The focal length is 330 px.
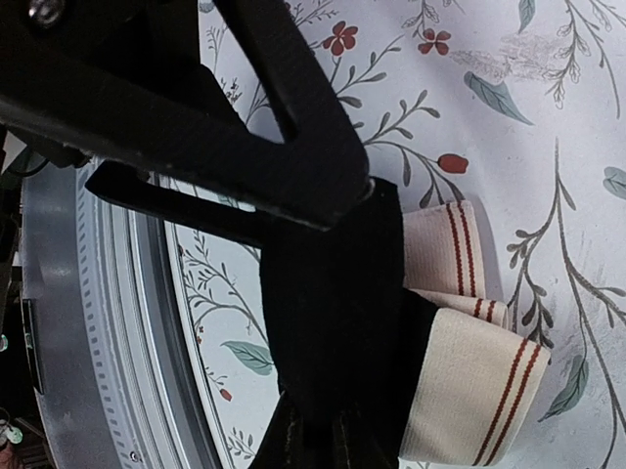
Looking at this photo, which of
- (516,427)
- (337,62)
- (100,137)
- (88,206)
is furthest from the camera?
(88,206)

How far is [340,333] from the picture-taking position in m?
0.08

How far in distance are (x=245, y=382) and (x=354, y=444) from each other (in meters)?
0.10

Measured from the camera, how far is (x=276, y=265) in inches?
3.55

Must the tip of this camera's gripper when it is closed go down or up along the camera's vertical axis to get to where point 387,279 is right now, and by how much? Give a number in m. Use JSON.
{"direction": "up", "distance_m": 0.040}

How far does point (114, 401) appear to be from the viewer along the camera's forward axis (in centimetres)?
22.4

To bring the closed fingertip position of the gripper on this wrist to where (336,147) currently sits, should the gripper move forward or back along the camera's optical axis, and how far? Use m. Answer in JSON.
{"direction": "back", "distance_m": 0.037}

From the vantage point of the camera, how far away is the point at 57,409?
0.34 metres

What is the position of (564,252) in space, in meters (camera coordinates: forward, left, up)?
(0.089, -0.083, -0.007)

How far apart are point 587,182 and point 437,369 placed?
0.08 metres

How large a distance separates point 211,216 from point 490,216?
9.5 centimetres

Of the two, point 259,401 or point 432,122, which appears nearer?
point 432,122

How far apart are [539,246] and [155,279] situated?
8.65 inches

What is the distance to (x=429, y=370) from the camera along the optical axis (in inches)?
3.45

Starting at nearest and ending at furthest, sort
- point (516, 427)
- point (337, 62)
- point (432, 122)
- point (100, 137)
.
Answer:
point (100, 137) → point (516, 427) → point (432, 122) → point (337, 62)

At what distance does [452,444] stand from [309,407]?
0.169 ft

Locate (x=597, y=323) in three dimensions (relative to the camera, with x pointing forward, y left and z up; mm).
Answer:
(80, -94, -31)

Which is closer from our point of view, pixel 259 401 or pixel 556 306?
pixel 556 306

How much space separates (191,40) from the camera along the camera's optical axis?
0.10 metres

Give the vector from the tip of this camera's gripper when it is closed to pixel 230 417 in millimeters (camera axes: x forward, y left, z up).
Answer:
(64, 47, -48)

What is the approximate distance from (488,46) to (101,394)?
0.37 metres

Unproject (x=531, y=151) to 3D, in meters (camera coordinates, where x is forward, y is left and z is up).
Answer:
(0.096, -0.075, 0.028)

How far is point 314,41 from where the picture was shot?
0.486 ft

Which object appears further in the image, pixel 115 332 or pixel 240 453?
pixel 115 332

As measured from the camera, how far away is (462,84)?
0.11 meters

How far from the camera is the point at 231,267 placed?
16.3 centimetres

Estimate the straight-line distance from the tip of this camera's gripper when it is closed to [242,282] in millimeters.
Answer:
79
